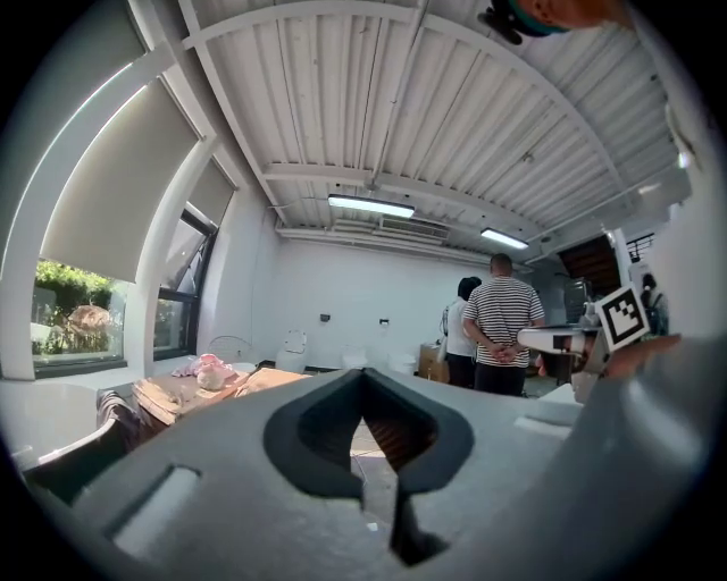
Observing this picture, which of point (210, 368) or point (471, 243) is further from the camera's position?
point (471, 243)

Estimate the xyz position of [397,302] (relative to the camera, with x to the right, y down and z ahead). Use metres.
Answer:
(0.693, 0.371, 3.358)

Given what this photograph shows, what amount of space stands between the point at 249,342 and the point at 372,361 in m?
2.164

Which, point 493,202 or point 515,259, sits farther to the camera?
point 515,259

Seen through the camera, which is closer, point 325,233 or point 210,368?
point 210,368

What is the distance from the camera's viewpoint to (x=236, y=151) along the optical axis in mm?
1361

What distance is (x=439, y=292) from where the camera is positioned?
138.24 inches

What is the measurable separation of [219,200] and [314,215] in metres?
1.713

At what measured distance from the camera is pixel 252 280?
7.675 ft

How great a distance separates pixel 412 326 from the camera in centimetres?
330.5

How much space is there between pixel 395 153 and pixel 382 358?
10.669ft

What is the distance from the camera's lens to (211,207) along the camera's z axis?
146.9 centimetres

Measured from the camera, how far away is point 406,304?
132.67 inches

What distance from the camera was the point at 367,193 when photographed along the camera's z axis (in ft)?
7.748

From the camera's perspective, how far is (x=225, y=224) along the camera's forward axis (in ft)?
5.622

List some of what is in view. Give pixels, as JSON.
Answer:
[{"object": "dark striped cloth", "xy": [116, 412]}]

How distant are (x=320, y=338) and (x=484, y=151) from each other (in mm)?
3669

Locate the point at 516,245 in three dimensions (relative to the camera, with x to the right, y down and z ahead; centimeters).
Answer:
(276.8, -68.8, 242.5)
